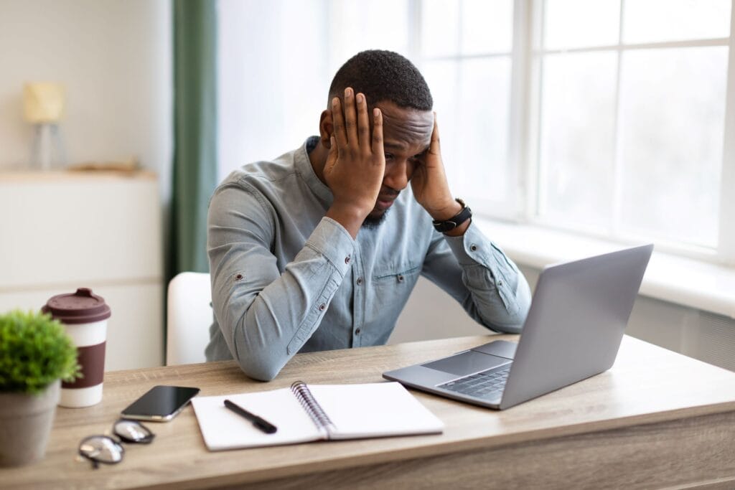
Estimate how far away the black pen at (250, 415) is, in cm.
121.0
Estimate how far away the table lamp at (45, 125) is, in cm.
346.3
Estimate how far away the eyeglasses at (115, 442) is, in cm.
112.6
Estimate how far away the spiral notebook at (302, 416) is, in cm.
125.3
